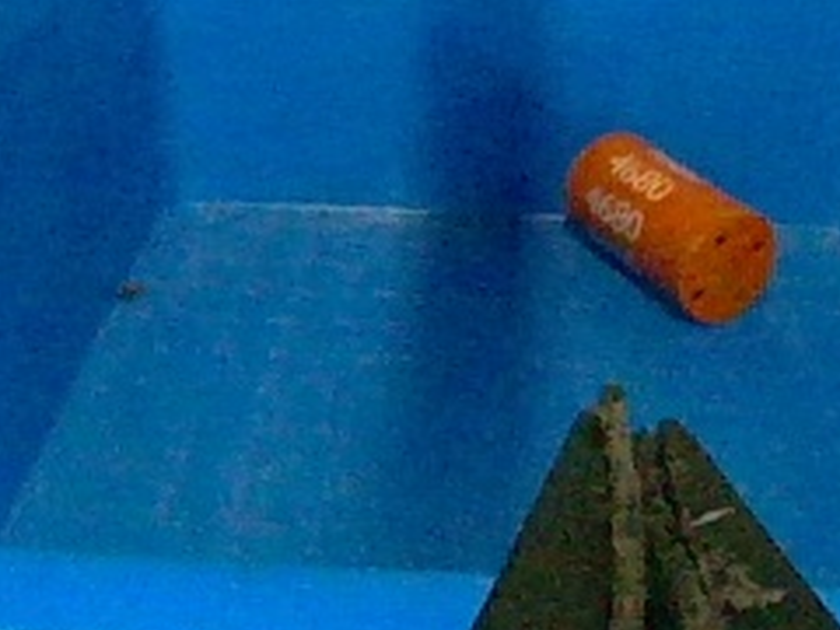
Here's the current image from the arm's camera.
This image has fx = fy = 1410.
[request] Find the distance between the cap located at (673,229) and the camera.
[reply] about 50.7 cm
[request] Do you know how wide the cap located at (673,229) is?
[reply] about 4.4 cm
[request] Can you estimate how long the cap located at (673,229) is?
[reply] about 8.9 cm
